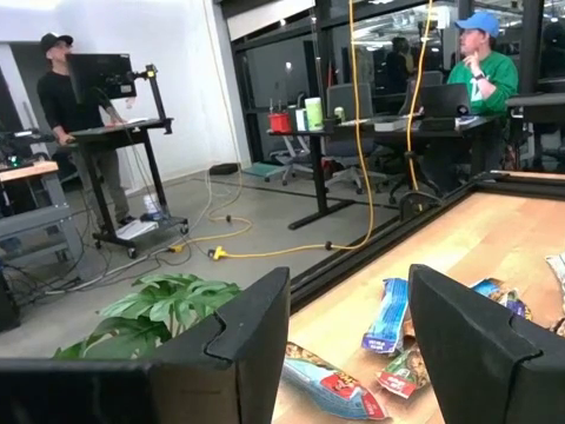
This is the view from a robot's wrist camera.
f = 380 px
Q1. Could you figure out which of the plant @ (153, 312) and the loose bars @ (389, 318) is farther away?
A1. loose bars

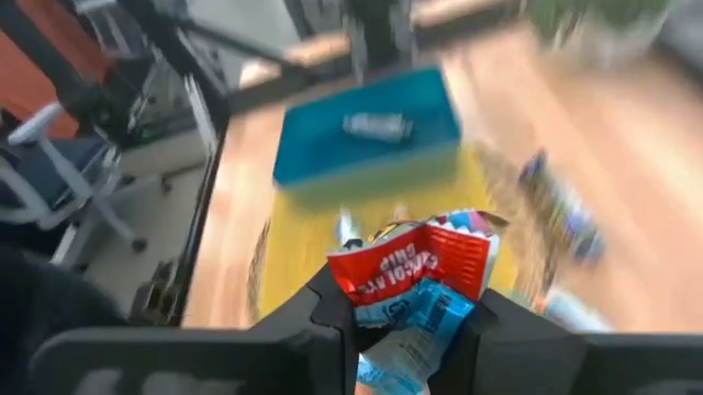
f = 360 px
Q2. Could you figure out which of the red-and-blue wrapped bar @ (423, 272) and the spot at (116, 42) is farther away?
A2. spot at (116, 42)

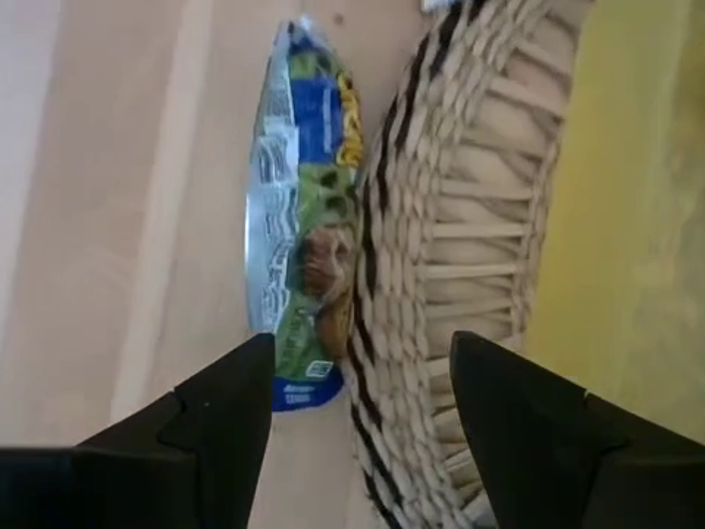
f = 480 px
Q3. Could you figure out which of the spot at (197, 384) and the spot at (272, 319) is farther away?
A3. spot at (272, 319)

